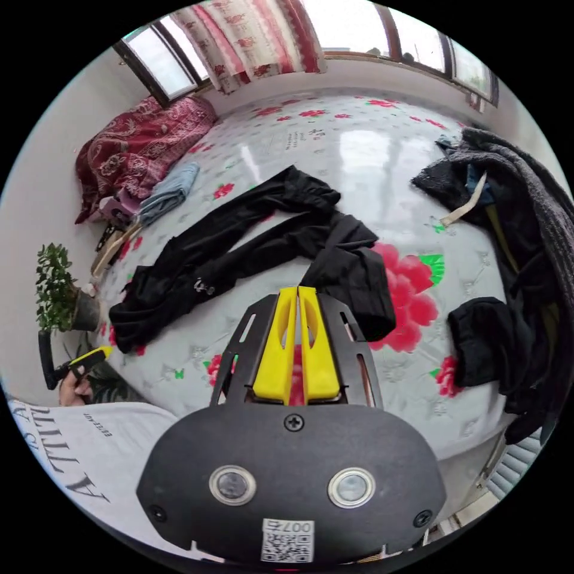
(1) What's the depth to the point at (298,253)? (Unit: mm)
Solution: Measured from the camera, the point at (298,253) is 334 mm away.
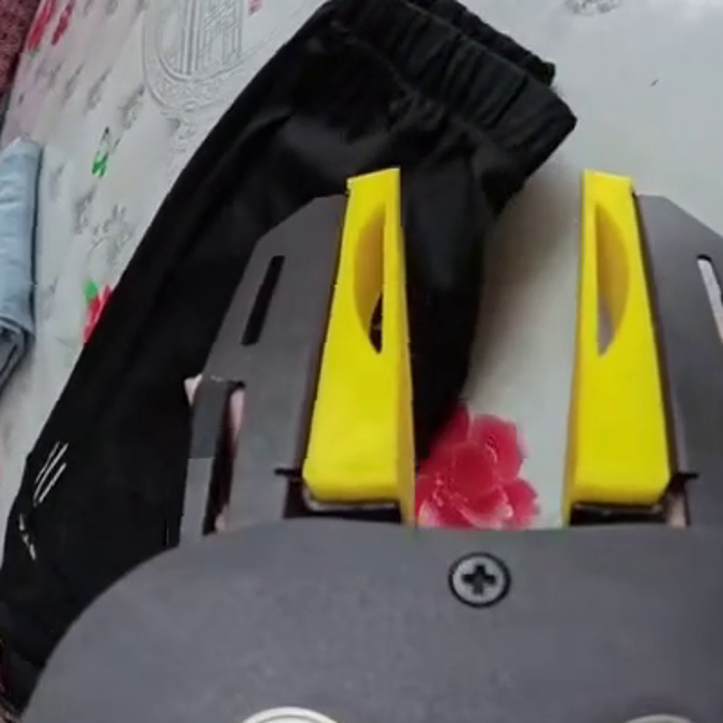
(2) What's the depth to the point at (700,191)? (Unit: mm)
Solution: Measured from the camera, the point at (700,191) is 133 mm away.
